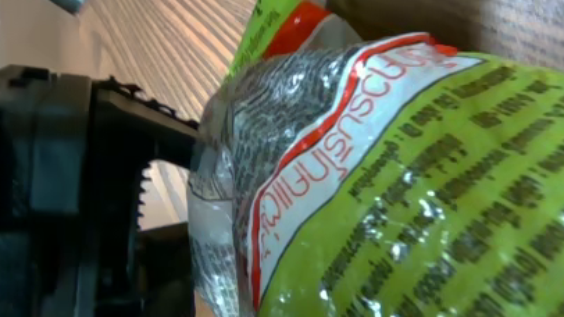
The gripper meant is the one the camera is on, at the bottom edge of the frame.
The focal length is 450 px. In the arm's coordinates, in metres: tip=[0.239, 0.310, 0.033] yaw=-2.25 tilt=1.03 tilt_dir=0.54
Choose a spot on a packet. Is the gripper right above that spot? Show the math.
Packet: pixel (456, 202)
Where the gripper would land: (417, 259)
Offset right in the picture ~ 0.040 m
Offset up in the picture ~ 0.031 m
Picture right, in the arm's axes = (cos(yaw), sin(yaw)) = (cos(-2.25), sin(-2.25)) = (-0.628, -0.778)
Picture up, in the arm's axes = (-sin(yaw), cos(yaw)) = (0.778, -0.628)
Move = offset right * picture right + offset up * picture up = 0.040 * (-0.628, -0.778) + 0.031 * (0.778, -0.628) = (-0.001, -0.051) m
Goal = tip + move = (0.239, 0.310) + (-0.001, -0.051) = (0.238, 0.259) m
Distance to move = sqrt((-0.001)**2 + (-0.051)**2) = 0.051 m
Lined up (within 0.02 m)? 0.051 >= 0.02, so no
